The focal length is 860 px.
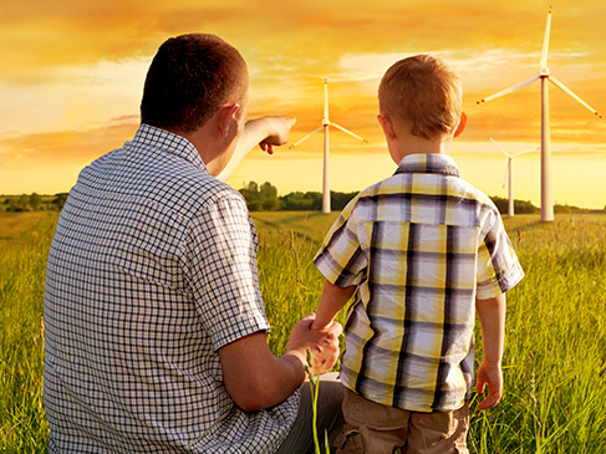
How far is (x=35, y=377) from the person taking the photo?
3901 mm

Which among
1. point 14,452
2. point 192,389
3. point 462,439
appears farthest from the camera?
point 14,452

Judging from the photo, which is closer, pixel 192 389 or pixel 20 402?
pixel 192 389

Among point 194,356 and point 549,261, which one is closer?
point 194,356

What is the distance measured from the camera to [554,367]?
3740 mm

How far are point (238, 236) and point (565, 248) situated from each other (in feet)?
26.8

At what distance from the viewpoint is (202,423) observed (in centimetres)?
222

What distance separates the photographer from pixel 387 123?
2.57 m

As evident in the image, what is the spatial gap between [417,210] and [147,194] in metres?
0.78

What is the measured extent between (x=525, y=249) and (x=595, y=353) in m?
5.10

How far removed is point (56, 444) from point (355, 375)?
87 centimetres

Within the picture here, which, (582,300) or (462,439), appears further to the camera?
(582,300)

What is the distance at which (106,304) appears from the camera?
84.4 inches

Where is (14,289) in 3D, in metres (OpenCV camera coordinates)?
(-2.09, 0.45, 6.38)

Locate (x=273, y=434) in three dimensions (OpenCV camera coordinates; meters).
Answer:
(-0.08, 0.56, 2.35)

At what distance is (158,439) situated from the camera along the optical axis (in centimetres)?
221

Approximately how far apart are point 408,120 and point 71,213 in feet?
3.24

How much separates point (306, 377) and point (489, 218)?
28.0 inches

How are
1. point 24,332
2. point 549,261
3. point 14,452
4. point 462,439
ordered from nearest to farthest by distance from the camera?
point 462,439, point 14,452, point 24,332, point 549,261

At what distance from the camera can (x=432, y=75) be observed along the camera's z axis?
2468 millimetres

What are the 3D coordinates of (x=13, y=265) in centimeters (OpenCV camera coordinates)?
(-249, 33, 756)

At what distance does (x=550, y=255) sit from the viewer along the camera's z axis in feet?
28.4

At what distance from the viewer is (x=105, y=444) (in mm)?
2345
